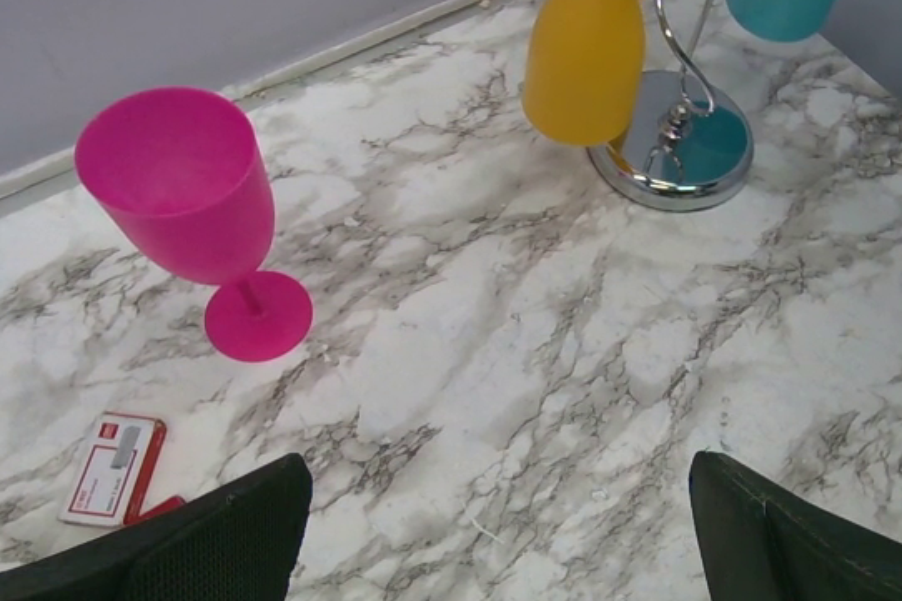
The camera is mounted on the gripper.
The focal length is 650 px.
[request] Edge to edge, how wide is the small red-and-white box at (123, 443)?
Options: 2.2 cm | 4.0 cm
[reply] 4.0 cm
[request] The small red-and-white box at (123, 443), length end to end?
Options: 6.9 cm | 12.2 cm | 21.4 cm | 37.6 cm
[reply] 6.9 cm
